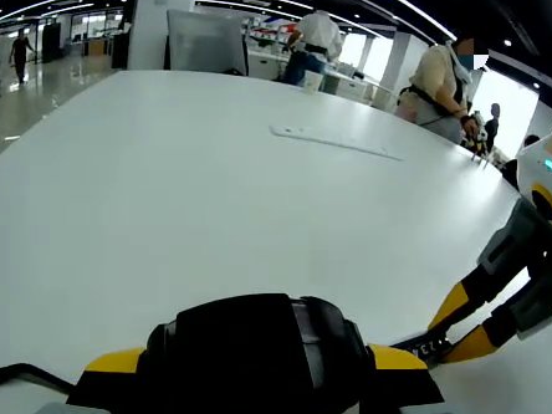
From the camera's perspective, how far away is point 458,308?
0.152 meters

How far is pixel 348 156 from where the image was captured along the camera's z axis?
47.4 cm

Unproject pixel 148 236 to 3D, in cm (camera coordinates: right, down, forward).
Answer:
(-10.4, 2.3, 19.7)

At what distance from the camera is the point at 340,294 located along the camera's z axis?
20.1 centimetres

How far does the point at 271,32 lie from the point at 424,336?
5680mm

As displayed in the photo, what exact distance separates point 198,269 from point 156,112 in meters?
0.381

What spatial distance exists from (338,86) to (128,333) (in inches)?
118.51

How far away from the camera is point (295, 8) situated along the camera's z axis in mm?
4526

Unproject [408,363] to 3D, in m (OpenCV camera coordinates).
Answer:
(0.051, 0.057, 0.077)

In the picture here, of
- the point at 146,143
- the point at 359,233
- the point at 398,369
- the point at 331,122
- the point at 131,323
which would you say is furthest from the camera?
the point at 331,122

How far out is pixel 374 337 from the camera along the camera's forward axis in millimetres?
173

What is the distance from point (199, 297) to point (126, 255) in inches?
2.69

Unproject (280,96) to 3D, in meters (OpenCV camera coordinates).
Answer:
(0.016, -0.348, 0.776)

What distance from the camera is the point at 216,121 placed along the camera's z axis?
0.454 m

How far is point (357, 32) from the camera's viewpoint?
491.9 centimetres

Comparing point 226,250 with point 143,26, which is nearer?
point 226,250

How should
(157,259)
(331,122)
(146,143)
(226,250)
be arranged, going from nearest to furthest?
(157,259)
(226,250)
(146,143)
(331,122)

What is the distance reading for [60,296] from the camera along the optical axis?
0.418 ft

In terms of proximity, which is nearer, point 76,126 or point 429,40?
point 76,126

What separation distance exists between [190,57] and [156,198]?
1012 mm

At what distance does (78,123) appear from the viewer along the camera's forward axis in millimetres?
345

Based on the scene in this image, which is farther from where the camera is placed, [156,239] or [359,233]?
[359,233]

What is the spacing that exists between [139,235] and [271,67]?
266.2 cm
